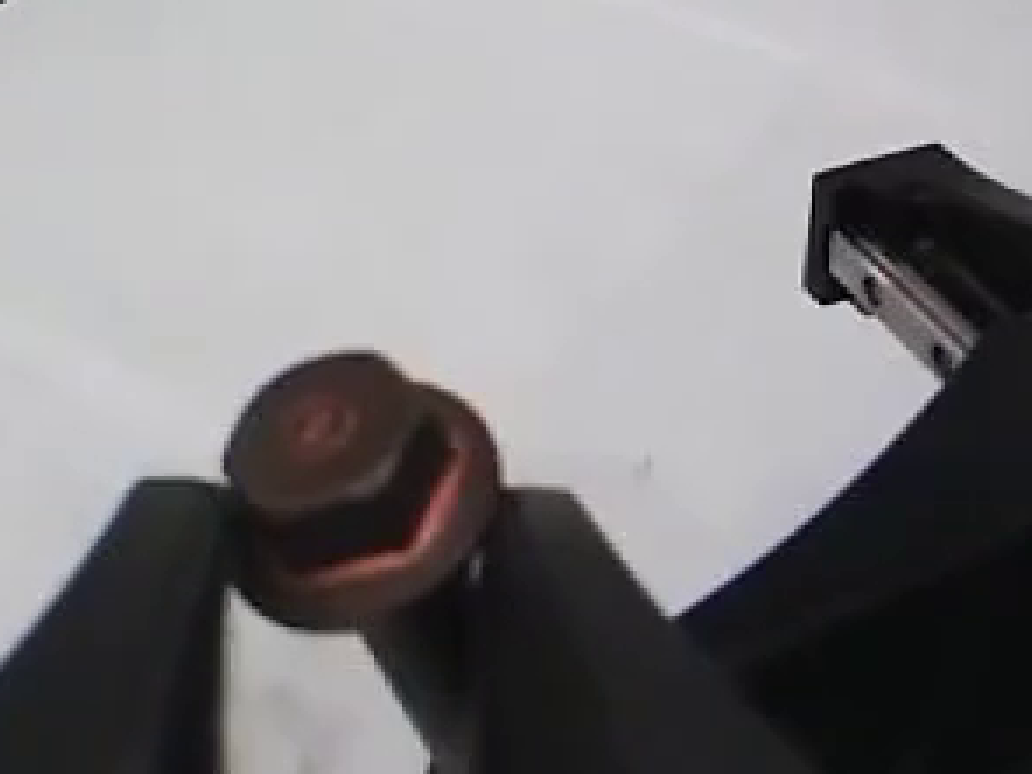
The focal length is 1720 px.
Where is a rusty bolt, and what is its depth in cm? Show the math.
Location: (362, 471)
Endpoints: (360, 355), (360, 625)
Apparent span = 625 - 355 = 270 px
Real span ≈ 1.8 cm
Depth = focal length × real span / apparent span = 1720 × 1.8 / 270 = 11.5 cm
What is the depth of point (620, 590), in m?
0.099
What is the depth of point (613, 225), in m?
0.610
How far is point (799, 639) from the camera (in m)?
0.158
